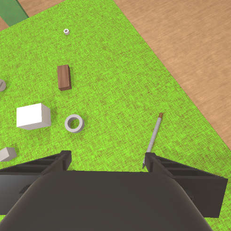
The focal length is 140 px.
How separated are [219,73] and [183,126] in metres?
1.382

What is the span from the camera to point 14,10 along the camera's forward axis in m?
1.340

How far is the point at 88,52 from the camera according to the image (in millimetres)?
436

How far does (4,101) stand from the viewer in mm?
405

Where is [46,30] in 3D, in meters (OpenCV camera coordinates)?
(-0.239, -0.293, 0.475)

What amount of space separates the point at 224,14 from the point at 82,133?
2107 mm

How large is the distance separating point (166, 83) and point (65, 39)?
0.358 meters

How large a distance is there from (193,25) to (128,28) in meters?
1.539

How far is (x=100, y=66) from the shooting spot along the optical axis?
0.418m

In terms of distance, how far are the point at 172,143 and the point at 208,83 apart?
1.300 m

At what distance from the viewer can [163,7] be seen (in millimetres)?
1648

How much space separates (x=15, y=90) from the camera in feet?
1.354

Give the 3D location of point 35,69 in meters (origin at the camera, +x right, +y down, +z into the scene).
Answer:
(-0.253, -0.143, 0.430)

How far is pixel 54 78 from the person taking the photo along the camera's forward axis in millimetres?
417

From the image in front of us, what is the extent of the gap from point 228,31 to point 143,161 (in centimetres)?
191.6

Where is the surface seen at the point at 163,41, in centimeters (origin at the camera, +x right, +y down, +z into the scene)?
(52.4, -79.5, 150.9)

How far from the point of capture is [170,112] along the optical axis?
363mm

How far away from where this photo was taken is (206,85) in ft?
4.367
